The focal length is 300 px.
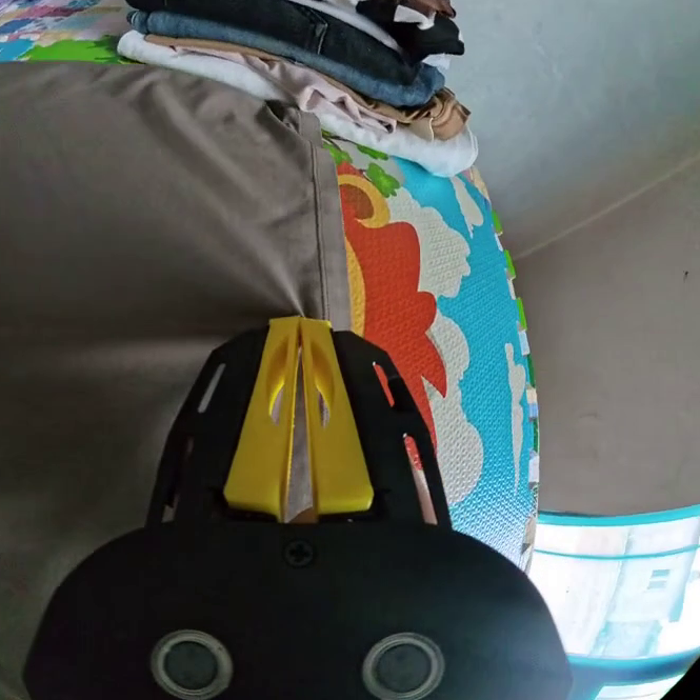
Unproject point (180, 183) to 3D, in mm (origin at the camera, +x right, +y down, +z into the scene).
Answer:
(-109, -110, 155)

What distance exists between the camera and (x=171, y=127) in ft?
0.52

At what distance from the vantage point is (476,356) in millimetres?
275

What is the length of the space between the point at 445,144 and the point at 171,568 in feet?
1.30

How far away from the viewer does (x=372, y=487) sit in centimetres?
6.6

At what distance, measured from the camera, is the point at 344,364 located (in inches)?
3.79

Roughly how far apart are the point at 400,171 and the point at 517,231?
95.7 cm

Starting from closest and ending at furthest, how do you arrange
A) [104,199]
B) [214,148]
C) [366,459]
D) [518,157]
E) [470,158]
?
[366,459], [104,199], [214,148], [470,158], [518,157]

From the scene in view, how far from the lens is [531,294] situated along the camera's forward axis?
3.898ft

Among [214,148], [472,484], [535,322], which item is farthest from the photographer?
[535,322]

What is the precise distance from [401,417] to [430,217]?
288 mm

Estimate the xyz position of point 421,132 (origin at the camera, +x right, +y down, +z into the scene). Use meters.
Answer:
(0.088, -0.233, 0.270)

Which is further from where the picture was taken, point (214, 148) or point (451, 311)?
point (451, 311)

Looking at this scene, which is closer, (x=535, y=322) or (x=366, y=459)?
(x=366, y=459)

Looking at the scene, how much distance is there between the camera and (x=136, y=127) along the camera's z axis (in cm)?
14.4

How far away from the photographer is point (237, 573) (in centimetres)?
4.2

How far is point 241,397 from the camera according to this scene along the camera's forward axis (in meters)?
0.08

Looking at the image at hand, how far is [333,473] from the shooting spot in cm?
6.8

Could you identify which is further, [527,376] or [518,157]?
[518,157]

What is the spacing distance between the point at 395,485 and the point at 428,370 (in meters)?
0.18

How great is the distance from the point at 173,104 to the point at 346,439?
0.28 metres

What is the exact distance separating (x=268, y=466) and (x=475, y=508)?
23.9cm

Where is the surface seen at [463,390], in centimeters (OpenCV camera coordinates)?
(10.0, 3.5, 25.4)
